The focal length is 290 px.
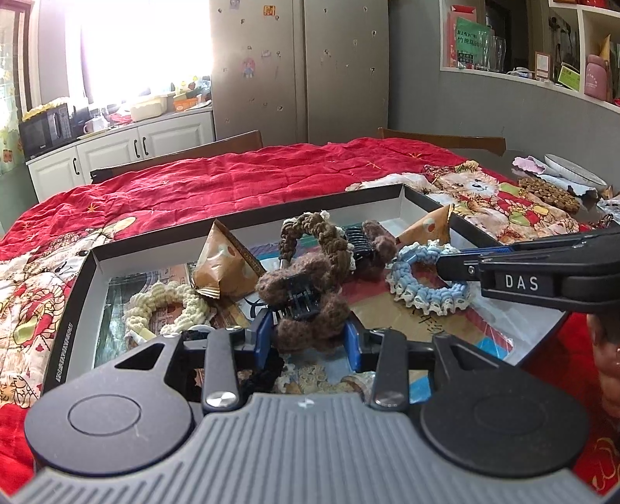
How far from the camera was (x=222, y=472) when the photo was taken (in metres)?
0.04

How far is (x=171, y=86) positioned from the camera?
62.78 inches

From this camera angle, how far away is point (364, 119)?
4.590 feet

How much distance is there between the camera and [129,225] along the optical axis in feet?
1.04

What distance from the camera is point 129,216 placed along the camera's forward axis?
33.9cm

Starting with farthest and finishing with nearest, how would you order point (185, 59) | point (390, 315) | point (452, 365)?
point (185, 59)
point (390, 315)
point (452, 365)

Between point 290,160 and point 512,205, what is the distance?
0.37 meters

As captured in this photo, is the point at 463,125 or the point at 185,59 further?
the point at 185,59

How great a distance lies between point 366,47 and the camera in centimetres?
119.4

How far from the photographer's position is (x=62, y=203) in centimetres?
40.4

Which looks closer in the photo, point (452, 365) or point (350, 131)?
point (452, 365)

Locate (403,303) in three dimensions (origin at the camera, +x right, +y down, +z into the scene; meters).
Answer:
(0.068, 0.040, 0.194)

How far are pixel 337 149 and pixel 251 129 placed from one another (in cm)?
88.2

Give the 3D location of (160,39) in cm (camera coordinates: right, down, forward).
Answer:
(-103.6, -146.1, 145.1)

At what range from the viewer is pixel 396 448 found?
0.04m

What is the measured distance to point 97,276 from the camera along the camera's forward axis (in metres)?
0.20

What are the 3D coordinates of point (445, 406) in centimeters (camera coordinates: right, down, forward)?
(3.2, 3.7, 5.3)

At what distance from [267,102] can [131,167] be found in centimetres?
81.5

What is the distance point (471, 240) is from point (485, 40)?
1.19 m

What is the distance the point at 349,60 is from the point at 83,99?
5.834 feet

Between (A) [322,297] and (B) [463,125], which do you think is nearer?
(A) [322,297]

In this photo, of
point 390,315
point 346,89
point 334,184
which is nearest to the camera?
point 390,315

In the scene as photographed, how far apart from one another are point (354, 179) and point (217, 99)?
3.438 ft
